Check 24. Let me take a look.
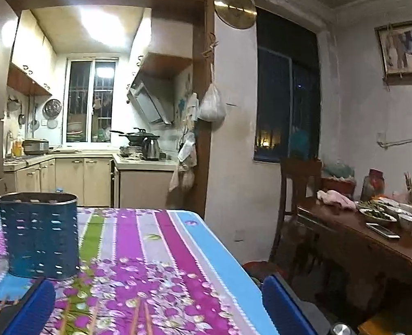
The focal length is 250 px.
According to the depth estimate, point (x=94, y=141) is 3.49 m from the camera.
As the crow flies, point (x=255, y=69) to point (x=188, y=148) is 0.80 m.
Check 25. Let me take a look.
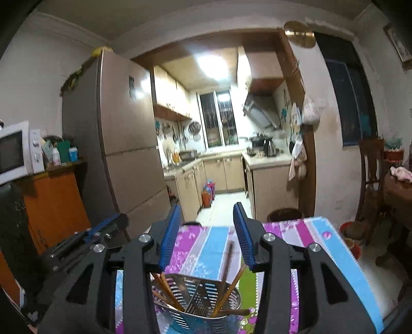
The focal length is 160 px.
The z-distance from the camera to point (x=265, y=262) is 0.06 m.
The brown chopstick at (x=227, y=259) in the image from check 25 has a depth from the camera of 0.42 m.
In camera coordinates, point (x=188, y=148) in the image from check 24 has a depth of 1.73 m.
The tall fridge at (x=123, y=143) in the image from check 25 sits 0.85 m from the camera.
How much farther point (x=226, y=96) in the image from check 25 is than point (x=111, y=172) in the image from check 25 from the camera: 2.56 m.
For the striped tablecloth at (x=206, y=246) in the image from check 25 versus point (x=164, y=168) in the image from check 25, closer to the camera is the striped tablecloth at (x=206, y=246) in the image from check 25.
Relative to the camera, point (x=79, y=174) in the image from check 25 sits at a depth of 0.83 m.
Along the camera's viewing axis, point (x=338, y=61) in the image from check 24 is 2.11 m out.
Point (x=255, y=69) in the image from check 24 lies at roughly 1.79 m from the camera.
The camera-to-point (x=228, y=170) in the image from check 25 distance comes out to 3.03 m.
